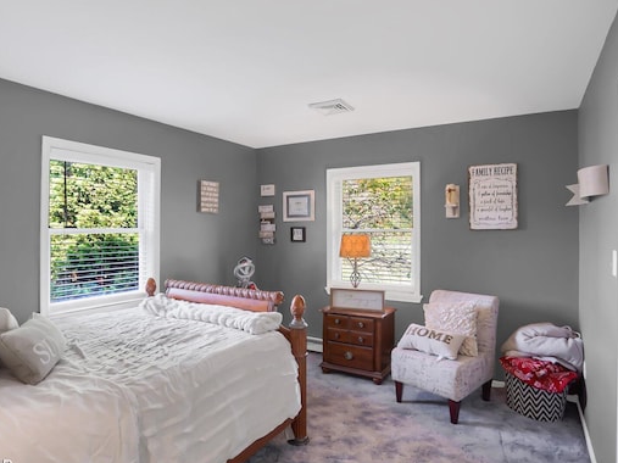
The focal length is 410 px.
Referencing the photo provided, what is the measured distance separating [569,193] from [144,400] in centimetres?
365

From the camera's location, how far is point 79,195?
340 cm

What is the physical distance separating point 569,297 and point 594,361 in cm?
118

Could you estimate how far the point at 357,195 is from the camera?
15.3 feet

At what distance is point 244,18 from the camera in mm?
2029

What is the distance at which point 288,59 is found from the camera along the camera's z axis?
250 centimetres

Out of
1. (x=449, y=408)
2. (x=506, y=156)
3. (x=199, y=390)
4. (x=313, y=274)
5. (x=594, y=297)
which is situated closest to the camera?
(x=199, y=390)

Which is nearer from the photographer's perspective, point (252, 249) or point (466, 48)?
point (466, 48)

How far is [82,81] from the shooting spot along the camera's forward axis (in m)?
2.85

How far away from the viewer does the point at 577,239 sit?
11.7 feet

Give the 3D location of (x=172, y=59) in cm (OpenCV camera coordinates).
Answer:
(-84, -106, 250)

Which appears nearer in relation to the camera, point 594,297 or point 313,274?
point 594,297

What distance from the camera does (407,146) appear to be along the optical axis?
4297 millimetres

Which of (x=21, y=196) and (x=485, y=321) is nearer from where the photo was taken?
(x=21, y=196)

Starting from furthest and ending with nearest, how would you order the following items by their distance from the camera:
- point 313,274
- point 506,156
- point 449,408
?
point 313,274
point 506,156
point 449,408

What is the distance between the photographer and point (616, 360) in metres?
1.90

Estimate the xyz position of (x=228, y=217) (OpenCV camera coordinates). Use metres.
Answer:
(-0.95, -0.17, 4.79)

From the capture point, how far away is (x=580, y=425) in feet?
9.95

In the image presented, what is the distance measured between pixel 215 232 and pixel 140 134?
4.36ft

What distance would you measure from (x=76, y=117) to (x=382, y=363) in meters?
3.43

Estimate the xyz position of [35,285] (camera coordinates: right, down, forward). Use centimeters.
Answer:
(-205, 41, 303)

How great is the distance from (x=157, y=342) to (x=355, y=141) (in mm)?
3097

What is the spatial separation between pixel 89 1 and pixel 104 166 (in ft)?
6.30
